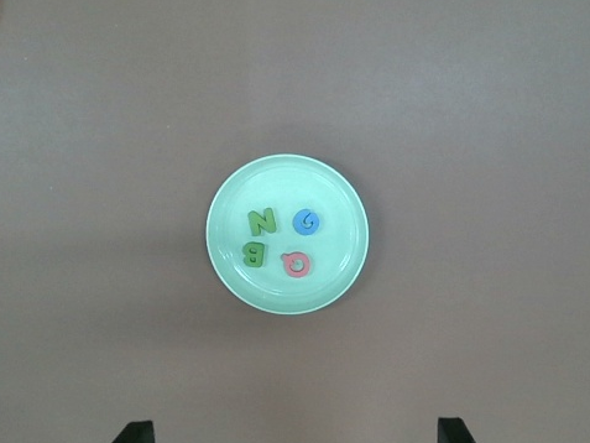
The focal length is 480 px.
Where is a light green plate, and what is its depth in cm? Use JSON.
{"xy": [288, 229], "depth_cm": 60.3}
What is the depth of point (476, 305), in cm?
62.2
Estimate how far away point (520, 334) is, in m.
0.628
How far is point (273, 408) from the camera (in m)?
0.658
